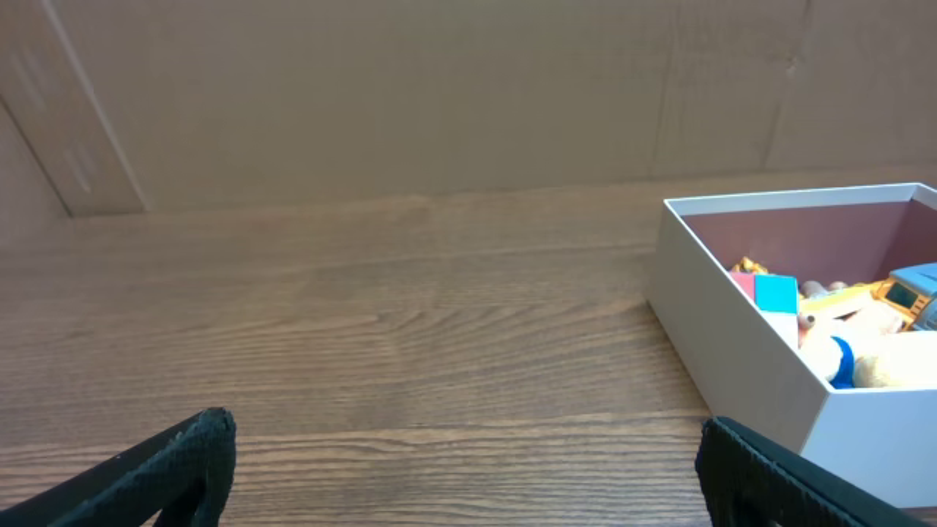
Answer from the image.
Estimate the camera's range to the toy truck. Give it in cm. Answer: Around 29.1 cm.
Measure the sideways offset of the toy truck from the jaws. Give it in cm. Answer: Just about 27.0 cm right.
